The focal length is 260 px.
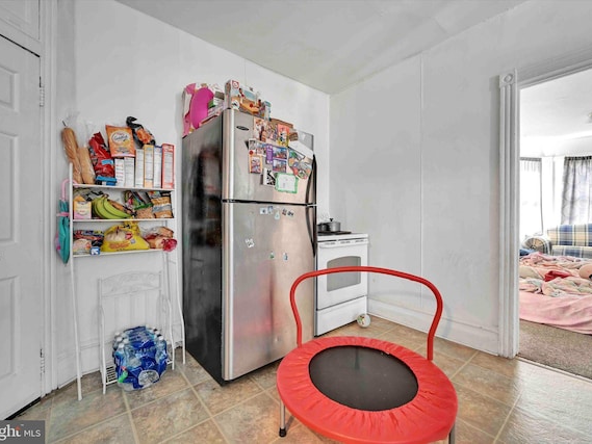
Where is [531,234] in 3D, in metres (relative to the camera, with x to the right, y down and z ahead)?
(4.77, 0.25, 5.17)

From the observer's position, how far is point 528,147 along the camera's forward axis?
5.22 meters

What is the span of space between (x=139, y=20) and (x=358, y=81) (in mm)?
2205

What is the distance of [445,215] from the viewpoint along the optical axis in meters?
2.39

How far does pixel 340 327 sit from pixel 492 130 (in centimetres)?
222

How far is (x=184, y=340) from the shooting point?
215cm

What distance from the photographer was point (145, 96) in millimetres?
2135

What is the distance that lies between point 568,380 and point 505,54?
2.42m

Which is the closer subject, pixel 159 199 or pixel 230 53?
pixel 159 199

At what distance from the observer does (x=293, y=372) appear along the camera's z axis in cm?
128

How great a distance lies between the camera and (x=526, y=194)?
17.4 feet

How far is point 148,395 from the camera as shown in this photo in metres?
1.68

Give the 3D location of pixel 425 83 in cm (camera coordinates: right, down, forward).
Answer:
(126, -134, 252)

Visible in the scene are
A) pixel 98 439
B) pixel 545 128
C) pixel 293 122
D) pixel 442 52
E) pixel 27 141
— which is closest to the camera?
pixel 98 439

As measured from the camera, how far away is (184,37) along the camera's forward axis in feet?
7.62

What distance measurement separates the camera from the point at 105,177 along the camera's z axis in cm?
179

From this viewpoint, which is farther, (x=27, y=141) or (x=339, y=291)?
(x=339, y=291)

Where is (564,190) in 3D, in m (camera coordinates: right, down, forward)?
(5.38, -0.63, 5.08)

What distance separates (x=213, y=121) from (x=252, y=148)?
1.10 ft

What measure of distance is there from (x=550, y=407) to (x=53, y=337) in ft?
9.92

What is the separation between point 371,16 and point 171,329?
288cm

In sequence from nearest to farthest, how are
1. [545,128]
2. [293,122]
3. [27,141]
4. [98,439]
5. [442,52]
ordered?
[98,439] < [27,141] < [442,52] < [293,122] < [545,128]
